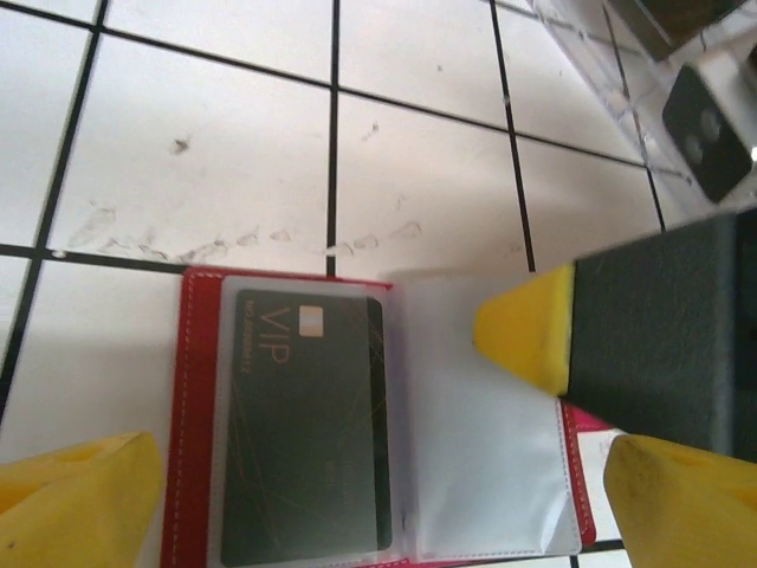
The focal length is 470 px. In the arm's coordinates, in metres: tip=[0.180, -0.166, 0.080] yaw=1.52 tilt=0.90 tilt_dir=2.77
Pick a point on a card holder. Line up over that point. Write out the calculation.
Card holder: pixel (191, 404)
Spot straight below the gripper: (304, 462)
Offset right in the image ≈ -0.037 m
Offset up in the image ≈ 0.017 m
Image right, in the arm's axes = (cos(yaw), sin(yaw)) = (cos(1.52), sin(1.52)) = (0.051, 0.999)
Image up, in the arm's axes = (-sin(yaw), cos(yaw)) = (-0.999, 0.051)
Move = offset right * image right + offset up * image up = -0.037 * (0.051, 0.999) + 0.017 * (-0.999, 0.051) = (-0.019, -0.036) m
Goal = tip + move = (0.180, -0.166) + (-0.019, -0.036) = (0.161, -0.202) m
Length of the move = sqrt((-0.019)^2 + (-0.036)^2) = 0.041 m
Lined up before moving (within 0.02 m)? 0.041 >= 0.02, so no
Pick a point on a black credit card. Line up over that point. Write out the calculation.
Black credit card: pixel (302, 427)
Spot straight below the gripper: (304, 462)
Offset right in the image ≈ -0.002 m
Offset up in the image ≈ 0.011 m
Image right, in the arm's axes = (cos(yaw), sin(yaw)) = (cos(1.52), sin(1.52)) = (0.051, 0.999)
Image up, in the arm's axes = (-sin(yaw), cos(yaw)) = (-0.999, 0.051)
Move = offset right * image right + offset up * image up = -0.002 * (0.051, 0.999) + 0.011 * (-0.999, 0.051) = (-0.011, -0.001) m
Goal = tip + move = (0.180, -0.166) + (-0.011, -0.001) = (0.169, -0.167) m
Length of the move = sqrt((-0.011)^2 + (-0.001)^2) = 0.011 m
Lined up before moving (within 0.02 m)? 0.011 < 0.02, so yes
